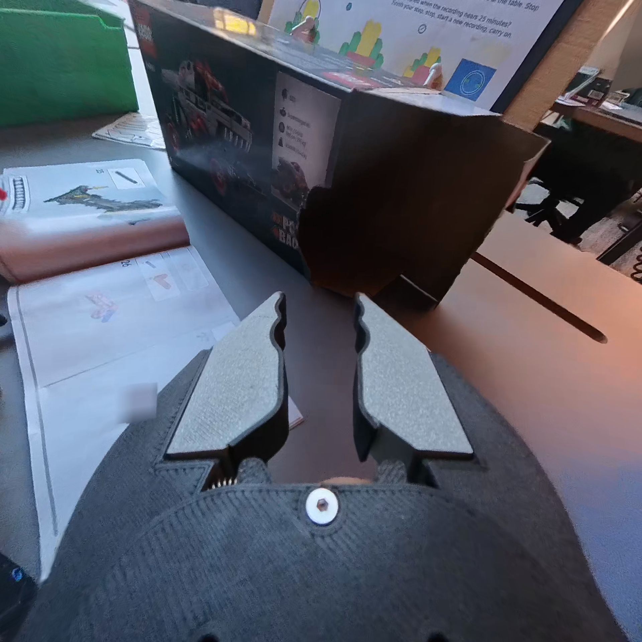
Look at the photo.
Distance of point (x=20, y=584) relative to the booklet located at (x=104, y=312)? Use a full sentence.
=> The distance separating the booklet located at (x=104, y=312) and point (x=20, y=584) is roughly 0.145 m.
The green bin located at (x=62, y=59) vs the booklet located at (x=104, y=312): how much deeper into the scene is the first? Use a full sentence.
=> From the viewpoint, the green bin located at (x=62, y=59) is farther than the booklet located at (x=104, y=312) by approximately 0.141 m.
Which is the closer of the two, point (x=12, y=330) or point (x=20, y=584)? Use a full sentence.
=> Checking point (x=12, y=330) against point (x=20, y=584), the one with less depth is point (x=20, y=584).
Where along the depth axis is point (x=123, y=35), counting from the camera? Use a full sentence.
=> From where the picture was taken, point (x=123, y=35) is about 0.363 m away.
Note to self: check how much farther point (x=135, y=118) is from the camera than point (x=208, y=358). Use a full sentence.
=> Subtracting the depth of point (x=208, y=358) from that of point (x=135, y=118) gives 0.323 m.
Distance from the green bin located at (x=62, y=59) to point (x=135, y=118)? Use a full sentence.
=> Between point (x=135, y=118) and the green bin located at (x=62, y=59), the distance is 0.088 m.
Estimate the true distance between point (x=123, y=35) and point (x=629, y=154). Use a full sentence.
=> As the crow flies, point (x=123, y=35) to point (x=629, y=154) is 1.724 m.
